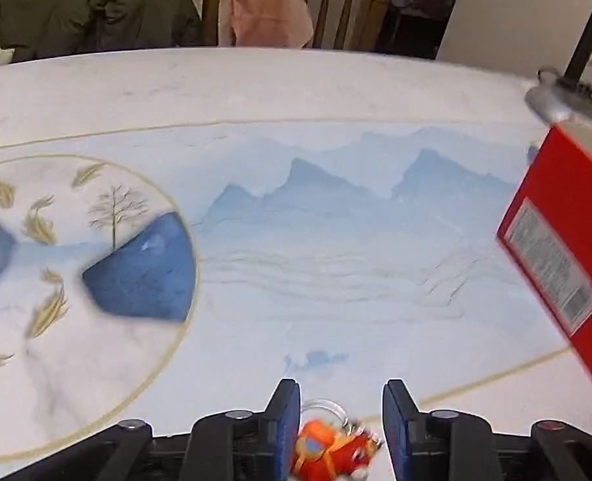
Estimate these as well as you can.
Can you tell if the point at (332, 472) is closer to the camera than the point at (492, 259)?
Yes
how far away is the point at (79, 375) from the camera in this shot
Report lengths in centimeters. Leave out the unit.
23
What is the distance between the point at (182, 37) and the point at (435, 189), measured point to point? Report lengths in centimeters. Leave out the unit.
92
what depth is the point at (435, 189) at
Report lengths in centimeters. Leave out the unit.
41
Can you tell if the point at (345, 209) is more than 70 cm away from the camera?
No
